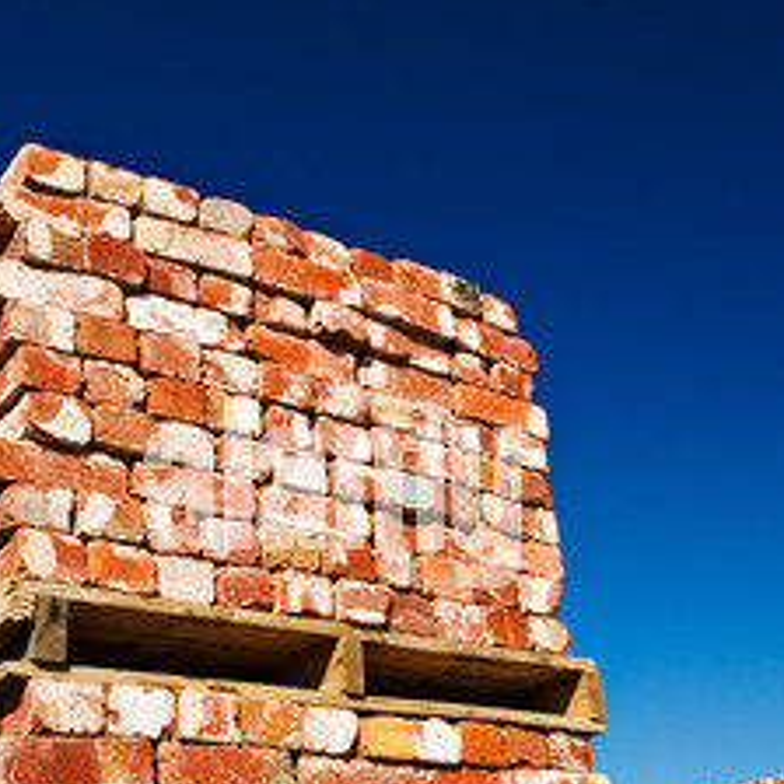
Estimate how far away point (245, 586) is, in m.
4.06
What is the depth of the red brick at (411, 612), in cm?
441.8
